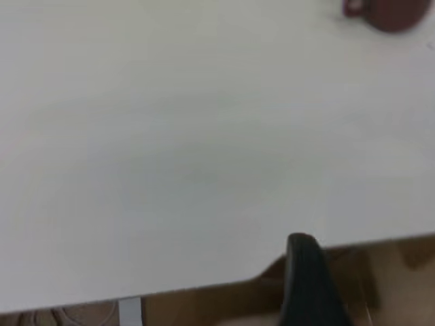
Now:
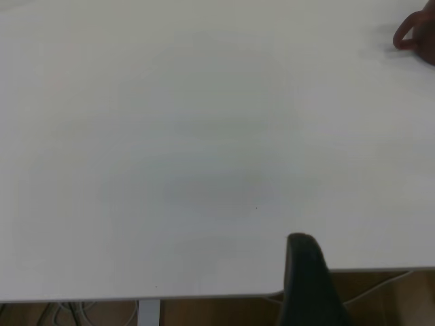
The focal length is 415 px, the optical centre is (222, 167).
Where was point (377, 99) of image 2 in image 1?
[331, 71]
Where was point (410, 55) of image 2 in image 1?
[360, 22]
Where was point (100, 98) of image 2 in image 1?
[45, 94]
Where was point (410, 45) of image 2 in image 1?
[360, 12]
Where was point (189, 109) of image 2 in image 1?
[142, 98]
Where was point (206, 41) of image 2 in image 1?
[153, 25]
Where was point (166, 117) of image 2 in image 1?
[118, 109]
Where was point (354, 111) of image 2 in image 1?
[310, 85]
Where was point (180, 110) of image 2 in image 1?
[132, 100]
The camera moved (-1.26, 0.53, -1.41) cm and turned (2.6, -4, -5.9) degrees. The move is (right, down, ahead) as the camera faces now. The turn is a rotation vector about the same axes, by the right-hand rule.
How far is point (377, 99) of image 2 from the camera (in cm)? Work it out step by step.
In image 1: (331, 71)
Lens distortion: small
Corrected for the turn = (331, 71) rotated by (-2.6, 4, 5.9) degrees = (370, 102)
Disparity in x = 370 - 377 = -7 px, too small to triangulate
Estimated depth: about 56.3 cm
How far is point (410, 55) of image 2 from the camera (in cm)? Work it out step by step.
In image 1: (360, 22)
Lens distortion: small
Corrected for the turn = (360, 22) rotated by (-2.6, 4, 5.9) degrees = (404, 56)
Disparity in x = 404 - 410 = -6 px, too small to triangulate
Estimated depth: about 59.3 cm
